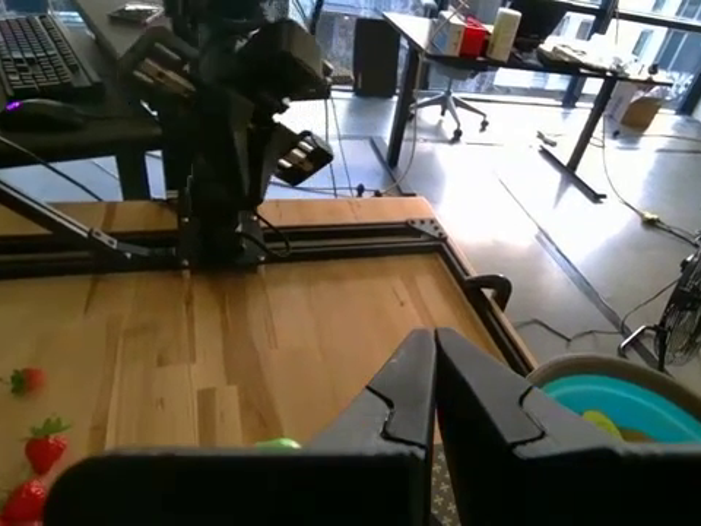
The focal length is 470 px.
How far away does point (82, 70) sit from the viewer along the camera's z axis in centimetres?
97.1

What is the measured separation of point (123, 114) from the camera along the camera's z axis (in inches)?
36.15

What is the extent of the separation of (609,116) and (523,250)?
2.971 m

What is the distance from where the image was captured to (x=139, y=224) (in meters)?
0.787

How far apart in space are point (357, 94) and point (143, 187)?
8.507ft

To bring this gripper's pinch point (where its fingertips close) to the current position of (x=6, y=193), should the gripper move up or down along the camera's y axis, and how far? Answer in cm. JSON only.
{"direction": "up", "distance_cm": 10.0}

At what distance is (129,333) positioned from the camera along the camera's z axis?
61.3 centimetres

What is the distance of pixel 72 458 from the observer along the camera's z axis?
1.588 feet

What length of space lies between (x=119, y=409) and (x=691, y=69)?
598.2 centimetres

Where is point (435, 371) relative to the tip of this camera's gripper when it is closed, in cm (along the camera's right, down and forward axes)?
(-0.6, 0.1, -2.7)

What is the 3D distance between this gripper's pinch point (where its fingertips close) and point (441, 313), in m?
0.621

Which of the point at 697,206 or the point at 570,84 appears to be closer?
the point at 697,206

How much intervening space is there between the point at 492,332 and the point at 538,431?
66.4 centimetres

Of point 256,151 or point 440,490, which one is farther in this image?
point 256,151

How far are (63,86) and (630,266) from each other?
262.5cm

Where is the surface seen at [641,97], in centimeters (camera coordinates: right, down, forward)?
(280.4, -159.8, 426.4)

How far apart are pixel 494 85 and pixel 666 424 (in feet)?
14.917

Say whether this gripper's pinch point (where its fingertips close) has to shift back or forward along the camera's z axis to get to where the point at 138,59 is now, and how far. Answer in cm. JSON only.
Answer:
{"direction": "forward", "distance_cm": 23.0}

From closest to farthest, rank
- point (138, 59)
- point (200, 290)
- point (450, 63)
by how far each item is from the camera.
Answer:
point (138, 59), point (200, 290), point (450, 63)

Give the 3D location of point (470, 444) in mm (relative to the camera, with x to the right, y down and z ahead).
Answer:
(19, 29, 73)

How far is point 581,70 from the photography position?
7.943 feet

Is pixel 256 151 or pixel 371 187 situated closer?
pixel 256 151

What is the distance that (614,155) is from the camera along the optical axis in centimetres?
372.9

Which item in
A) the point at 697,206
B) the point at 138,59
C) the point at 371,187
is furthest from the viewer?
the point at 697,206

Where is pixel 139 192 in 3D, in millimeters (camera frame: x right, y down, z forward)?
(-642, -218, 1510)

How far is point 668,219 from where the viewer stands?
2.958 metres

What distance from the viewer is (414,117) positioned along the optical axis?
3.659m
